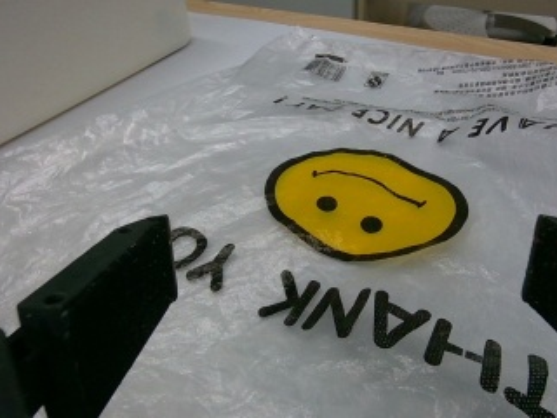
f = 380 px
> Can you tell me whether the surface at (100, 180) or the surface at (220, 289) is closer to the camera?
the surface at (220, 289)
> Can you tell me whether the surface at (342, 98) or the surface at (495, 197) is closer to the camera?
the surface at (495, 197)
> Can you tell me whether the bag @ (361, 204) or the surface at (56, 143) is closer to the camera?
the bag @ (361, 204)
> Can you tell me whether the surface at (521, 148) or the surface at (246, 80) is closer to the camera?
the surface at (521, 148)
